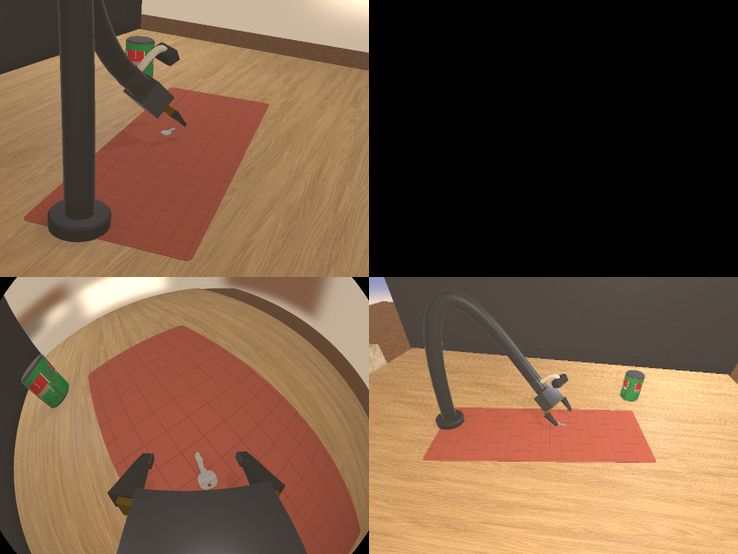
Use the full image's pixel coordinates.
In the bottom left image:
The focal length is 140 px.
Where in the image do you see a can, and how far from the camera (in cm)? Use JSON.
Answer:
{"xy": [45, 382], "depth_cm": 15.9}

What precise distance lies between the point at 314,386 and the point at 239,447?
22.3 cm

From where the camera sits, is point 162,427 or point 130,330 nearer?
point 162,427

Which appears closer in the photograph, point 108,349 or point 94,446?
point 94,446

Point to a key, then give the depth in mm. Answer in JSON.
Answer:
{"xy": [205, 475], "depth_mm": 134}

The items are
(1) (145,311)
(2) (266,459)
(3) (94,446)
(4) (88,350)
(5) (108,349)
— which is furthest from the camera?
(1) (145,311)

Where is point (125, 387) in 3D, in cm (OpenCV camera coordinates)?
(-9.7, -4.6, 20.5)

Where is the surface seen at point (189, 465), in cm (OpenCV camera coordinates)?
(0.6, 5.6, 14.3)

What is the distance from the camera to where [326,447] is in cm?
12.5

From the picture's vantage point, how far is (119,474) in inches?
5.60

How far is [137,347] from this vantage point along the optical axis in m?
0.258

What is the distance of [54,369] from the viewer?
178 mm

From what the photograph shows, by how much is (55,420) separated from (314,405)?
0.507 m

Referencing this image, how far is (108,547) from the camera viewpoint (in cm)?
9.5

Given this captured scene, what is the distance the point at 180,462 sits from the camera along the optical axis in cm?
14.5

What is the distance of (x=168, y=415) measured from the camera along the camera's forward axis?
174 millimetres

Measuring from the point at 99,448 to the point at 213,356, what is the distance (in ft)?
0.779

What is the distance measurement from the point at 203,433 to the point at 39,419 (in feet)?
1.305

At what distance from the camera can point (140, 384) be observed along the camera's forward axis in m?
0.203
